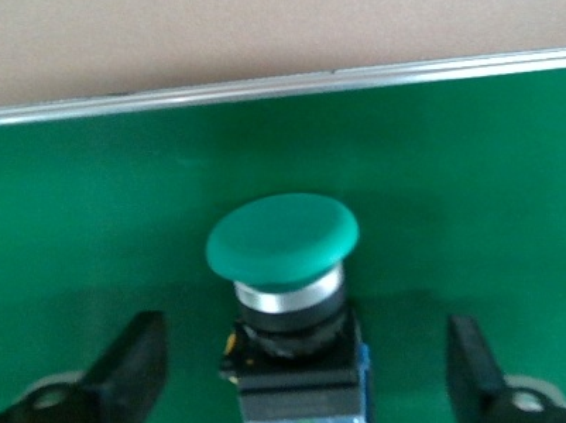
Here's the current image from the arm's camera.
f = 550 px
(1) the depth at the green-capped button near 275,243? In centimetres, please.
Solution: 14.7 centimeters
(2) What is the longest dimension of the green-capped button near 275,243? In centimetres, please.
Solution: 4.1 centimeters
